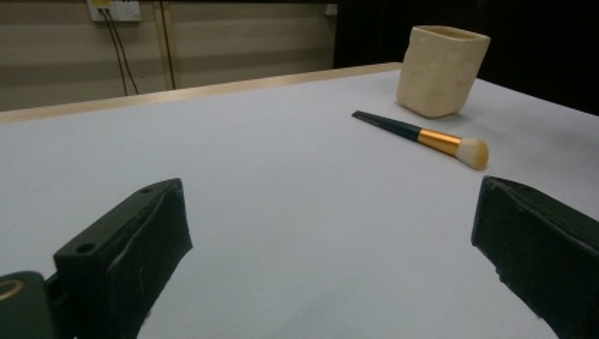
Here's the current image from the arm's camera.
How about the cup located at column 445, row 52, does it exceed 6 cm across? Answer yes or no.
Yes
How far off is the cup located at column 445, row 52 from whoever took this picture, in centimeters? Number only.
37.6
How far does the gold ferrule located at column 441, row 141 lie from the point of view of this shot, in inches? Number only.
13.7
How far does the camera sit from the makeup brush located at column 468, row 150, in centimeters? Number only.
32.7
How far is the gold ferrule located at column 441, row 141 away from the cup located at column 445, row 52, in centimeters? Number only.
11.8
